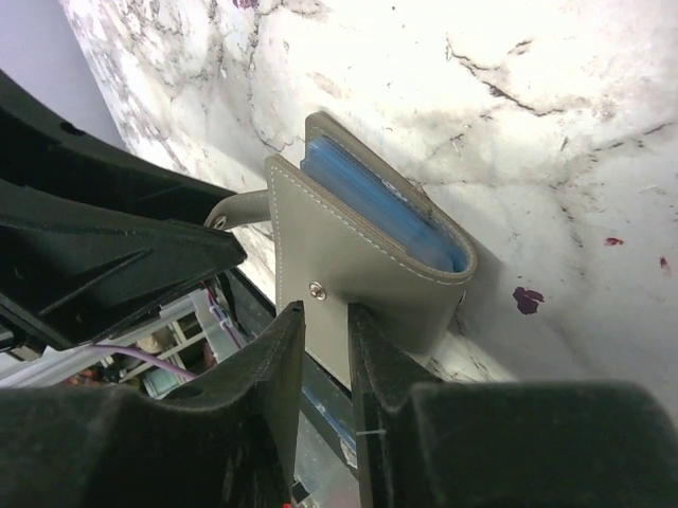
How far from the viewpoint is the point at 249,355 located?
0.095 m

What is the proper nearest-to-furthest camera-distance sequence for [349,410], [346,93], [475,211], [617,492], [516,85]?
[617,492]
[516,85]
[475,211]
[346,93]
[349,410]

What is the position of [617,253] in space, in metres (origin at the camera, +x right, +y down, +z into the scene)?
(0.055, -0.001, 0.082)

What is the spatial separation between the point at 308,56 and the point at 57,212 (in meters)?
0.104

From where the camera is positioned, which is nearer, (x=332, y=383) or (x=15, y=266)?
(x=15, y=266)

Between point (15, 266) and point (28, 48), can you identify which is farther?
point (28, 48)

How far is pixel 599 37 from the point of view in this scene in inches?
2.67

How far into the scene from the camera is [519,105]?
85 millimetres

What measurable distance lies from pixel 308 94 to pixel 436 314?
0.290 ft

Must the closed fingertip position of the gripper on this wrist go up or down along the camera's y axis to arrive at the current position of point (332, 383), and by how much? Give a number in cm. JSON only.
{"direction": "down", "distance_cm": 7.3}

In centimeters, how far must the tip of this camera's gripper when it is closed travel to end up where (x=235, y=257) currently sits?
5.2

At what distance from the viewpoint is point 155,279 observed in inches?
6.89

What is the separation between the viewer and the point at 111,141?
0.655 metres

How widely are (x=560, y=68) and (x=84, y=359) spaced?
32.62 inches

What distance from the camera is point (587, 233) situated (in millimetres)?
85

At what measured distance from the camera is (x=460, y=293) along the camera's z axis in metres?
0.115

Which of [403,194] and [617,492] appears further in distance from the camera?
[403,194]

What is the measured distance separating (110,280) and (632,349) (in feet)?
0.589

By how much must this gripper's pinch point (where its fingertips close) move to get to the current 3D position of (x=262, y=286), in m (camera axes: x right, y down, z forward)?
(-0.058, 0.004, 0.182)

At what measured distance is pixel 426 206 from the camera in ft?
0.391

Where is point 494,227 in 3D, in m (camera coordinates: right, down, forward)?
(0.039, -0.008, 0.105)

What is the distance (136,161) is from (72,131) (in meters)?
0.027

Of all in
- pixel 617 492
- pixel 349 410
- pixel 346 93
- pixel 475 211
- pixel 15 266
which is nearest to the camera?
pixel 617 492

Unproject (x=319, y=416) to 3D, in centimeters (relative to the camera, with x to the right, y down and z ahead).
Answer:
(-2.1, 14.2, 36.9)

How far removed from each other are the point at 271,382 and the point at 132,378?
119.04 inches

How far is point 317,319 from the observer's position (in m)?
0.178

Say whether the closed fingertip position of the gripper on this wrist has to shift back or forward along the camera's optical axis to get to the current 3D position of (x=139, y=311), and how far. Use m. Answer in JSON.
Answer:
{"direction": "forward", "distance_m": 0.029}
